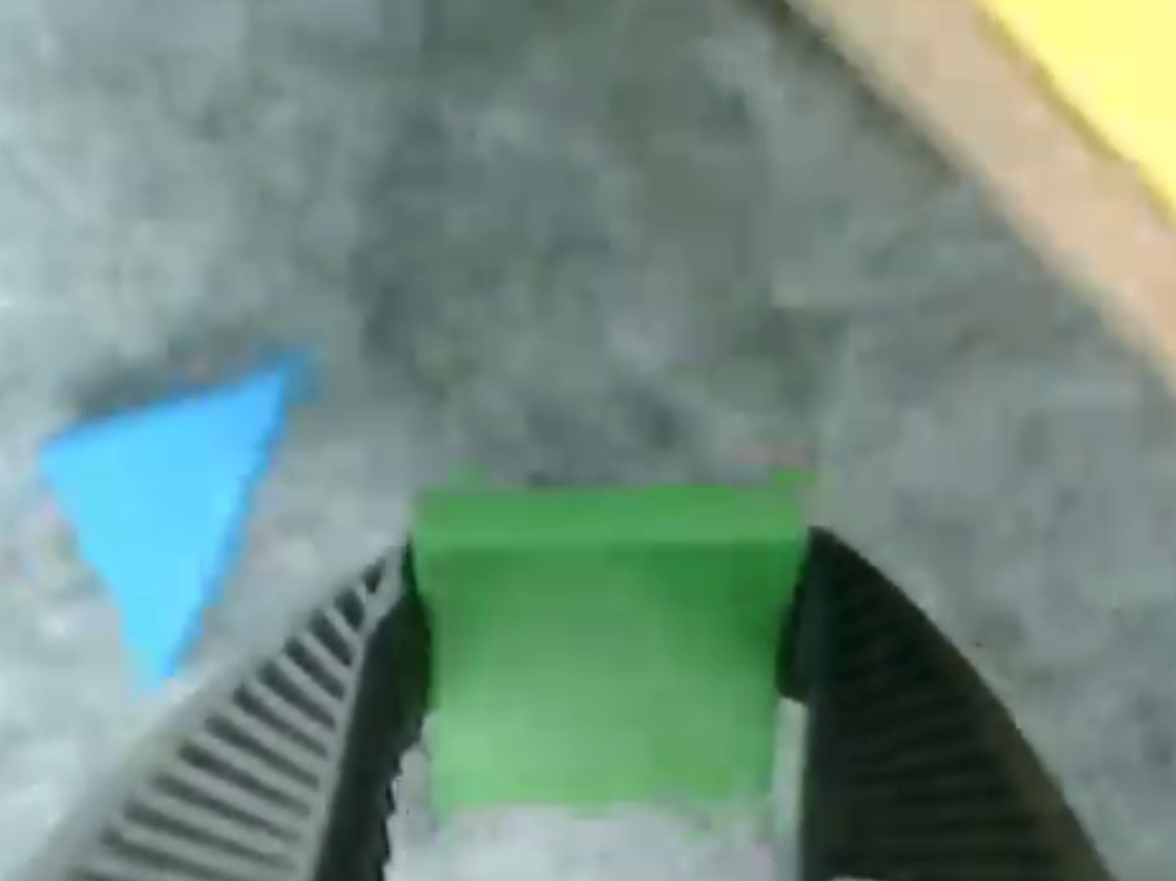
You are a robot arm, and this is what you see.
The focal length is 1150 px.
How broad is the green square at 605,620 (inches)? 1.4 inches
